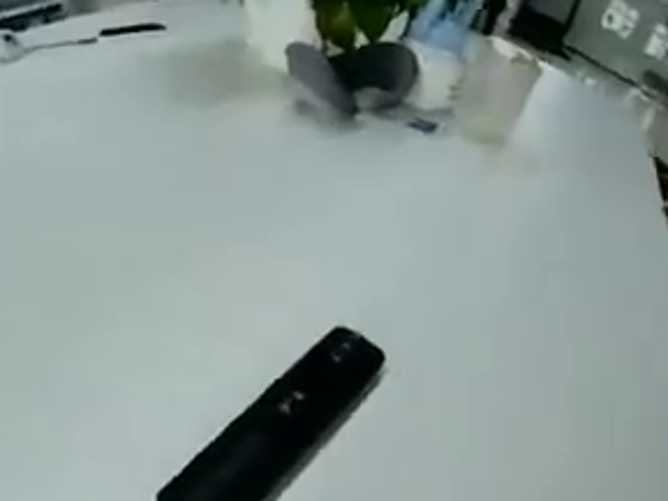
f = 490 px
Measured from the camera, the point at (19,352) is 24.1 centimetres away.
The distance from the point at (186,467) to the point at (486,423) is 17.7 centimetres.
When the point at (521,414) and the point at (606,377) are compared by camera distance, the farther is the point at (606,377).
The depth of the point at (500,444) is 26.3 centimetres.
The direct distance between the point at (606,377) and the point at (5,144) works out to 59.3 centimetres.
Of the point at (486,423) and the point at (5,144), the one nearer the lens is the point at (486,423).
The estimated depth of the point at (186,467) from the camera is 20.6 centimetres.
